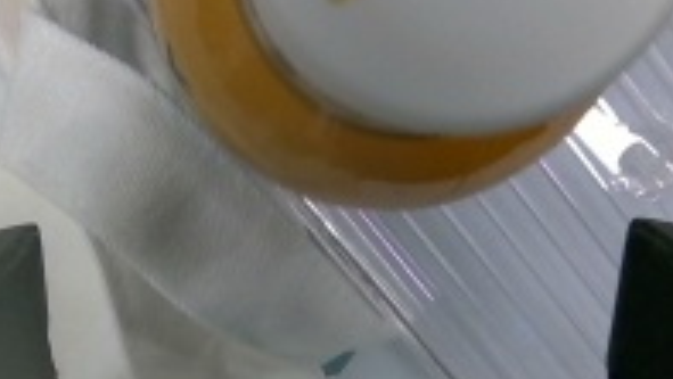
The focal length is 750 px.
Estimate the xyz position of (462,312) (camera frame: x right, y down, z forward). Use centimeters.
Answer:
(3.9, 3.9, 23.6)

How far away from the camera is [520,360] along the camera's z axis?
0.24 meters

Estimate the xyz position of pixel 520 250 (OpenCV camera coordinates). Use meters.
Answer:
(0.056, 0.019, 0.232)

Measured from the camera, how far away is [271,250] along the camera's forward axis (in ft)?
0.41

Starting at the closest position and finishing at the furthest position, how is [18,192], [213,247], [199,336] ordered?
[213,247]
[199,336]
[18,192]

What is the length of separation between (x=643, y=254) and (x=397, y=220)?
5.19 inches

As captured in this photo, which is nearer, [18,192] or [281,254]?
[281,254]

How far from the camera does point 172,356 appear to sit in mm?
142

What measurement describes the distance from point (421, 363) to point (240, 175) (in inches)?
5.51

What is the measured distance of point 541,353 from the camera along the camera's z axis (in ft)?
0.79

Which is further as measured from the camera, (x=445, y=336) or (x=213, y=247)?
(x=445, y=336)

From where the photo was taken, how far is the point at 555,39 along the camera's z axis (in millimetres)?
70

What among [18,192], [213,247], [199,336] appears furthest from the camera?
[18,192]

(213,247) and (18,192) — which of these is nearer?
(213,247)

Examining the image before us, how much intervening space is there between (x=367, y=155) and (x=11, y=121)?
0.06 m

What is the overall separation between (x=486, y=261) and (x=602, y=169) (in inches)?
1.70

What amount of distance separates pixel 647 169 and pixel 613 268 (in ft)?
0.10

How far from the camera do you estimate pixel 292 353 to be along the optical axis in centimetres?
15.1

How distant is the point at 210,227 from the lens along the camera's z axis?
0.389ft

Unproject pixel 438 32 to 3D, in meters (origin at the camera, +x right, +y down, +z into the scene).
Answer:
(0.009, -0.014, 0.070)

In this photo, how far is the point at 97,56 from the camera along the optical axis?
0.11m

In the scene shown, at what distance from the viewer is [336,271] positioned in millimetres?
139
